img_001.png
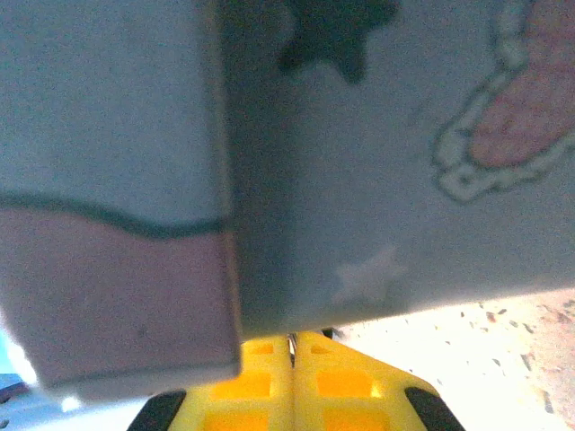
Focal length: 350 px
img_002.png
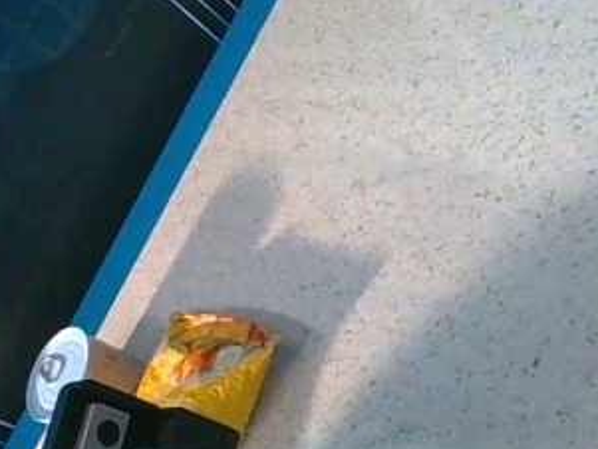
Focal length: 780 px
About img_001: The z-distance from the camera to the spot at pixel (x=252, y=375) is 7.2cm.
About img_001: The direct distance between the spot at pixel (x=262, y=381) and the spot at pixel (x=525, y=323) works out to 6.1cm.
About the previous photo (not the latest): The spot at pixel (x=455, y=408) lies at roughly 11.1cm from the camera.
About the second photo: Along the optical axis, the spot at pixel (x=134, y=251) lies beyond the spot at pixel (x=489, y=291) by 28.2cm.
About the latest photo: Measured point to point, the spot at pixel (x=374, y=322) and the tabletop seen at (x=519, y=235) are 9.5cm apart.
